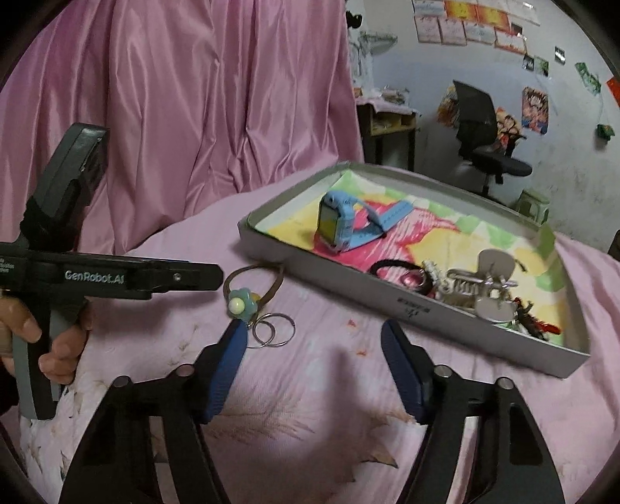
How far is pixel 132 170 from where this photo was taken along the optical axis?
327 millimetres

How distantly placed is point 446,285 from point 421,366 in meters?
0.125

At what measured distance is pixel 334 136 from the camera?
2.813ft

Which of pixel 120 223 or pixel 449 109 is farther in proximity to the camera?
pixel 449 109

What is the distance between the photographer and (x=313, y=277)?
188 millimetres

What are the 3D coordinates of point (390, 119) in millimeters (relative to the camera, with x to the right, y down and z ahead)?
(447, -811, 1133)

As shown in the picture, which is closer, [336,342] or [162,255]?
[336,342]

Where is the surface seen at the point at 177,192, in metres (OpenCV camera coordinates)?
(-0.265, -0.136, 0.402)

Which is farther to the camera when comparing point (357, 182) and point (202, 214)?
point (357, 182)

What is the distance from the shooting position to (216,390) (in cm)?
7.1

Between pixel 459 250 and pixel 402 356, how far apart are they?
0.655 ft

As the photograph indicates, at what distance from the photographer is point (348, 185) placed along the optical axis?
1.140 ft

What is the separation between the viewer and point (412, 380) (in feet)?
0.240

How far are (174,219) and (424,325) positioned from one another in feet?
1.455

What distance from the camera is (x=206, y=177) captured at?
0.495m

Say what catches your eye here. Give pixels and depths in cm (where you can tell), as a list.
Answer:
- shallow grey cardboard box (349,287): 17.1 cm
- black office chair (484,132): 107.1 cm
- pink ring (415,279)
- brown cord bracelet (256,279)
- black hair tie (391,268)
- cluttered small desk (388,120): 113.4 cm

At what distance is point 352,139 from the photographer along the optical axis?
0.831 metres

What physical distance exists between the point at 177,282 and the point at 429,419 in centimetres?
14.4
